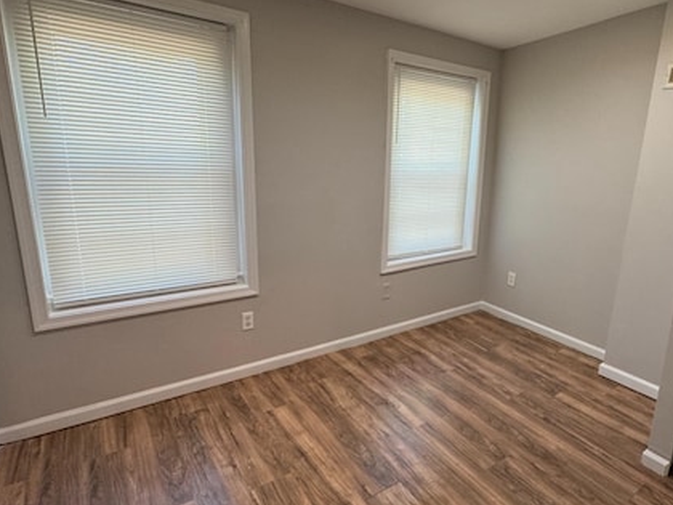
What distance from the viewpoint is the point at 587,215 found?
2.78 m

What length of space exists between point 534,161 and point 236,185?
7.97ft

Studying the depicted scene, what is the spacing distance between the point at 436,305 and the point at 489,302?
650mm

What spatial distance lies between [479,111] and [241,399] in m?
3.02

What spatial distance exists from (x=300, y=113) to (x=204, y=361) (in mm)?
1721

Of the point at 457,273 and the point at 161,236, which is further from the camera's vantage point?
the point at 457,273

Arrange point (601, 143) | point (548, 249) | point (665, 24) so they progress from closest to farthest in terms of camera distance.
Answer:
point (665, 24) < point (601, 143) < point (548, 249)

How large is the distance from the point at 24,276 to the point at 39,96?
34.0 inches

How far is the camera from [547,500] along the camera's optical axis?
1655 millimetres

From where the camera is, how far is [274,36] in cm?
249

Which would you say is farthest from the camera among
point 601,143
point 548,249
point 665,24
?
point 548,249

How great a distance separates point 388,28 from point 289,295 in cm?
207

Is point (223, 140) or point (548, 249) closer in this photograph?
point (223, 140)

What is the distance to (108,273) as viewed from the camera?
2.42 meters

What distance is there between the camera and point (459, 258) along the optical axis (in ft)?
11.9

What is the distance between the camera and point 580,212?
2820mm

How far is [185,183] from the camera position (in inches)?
98.2

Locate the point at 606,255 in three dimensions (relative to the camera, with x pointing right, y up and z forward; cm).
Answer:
(207, -2, 267)

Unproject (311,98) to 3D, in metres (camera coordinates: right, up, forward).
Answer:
(-0.13, 1.02, 2.66)

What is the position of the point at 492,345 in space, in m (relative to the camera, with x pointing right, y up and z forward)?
(1.34, -0.79, 3.13)

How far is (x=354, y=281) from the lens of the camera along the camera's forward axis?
10.3ft

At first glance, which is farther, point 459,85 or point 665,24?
point 459,85

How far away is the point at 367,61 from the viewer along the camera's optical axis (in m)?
2.79
